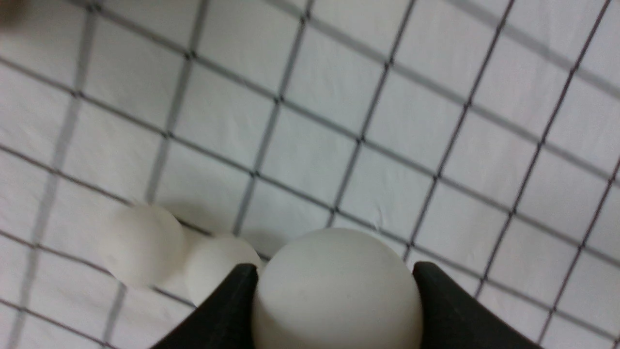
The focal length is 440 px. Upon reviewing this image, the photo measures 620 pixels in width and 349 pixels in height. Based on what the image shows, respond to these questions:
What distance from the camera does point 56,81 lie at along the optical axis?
0.726ft

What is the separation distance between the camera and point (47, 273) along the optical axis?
242 millimetres

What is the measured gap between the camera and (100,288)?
0.807 ft

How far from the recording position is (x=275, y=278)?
0.322 ft

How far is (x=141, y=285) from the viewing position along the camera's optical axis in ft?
0.71

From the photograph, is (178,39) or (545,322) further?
(545,322)

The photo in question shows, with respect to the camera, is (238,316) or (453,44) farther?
(453,44)

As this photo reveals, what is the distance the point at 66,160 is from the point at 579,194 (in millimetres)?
282

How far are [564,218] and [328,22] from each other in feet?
0.57

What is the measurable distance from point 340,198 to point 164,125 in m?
0.10

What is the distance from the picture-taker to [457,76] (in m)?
0.23

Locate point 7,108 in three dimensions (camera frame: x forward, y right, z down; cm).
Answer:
(22.3, -15.8, -3.7)

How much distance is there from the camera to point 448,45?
229mm

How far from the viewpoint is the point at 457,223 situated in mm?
251

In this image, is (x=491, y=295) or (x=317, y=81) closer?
(x=317, y=81)

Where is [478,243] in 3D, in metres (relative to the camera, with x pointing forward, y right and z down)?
(0.254, 0.092, 0.035)

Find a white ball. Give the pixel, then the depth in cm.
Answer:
(336,291), 9.1 cm

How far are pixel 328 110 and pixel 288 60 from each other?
33mm
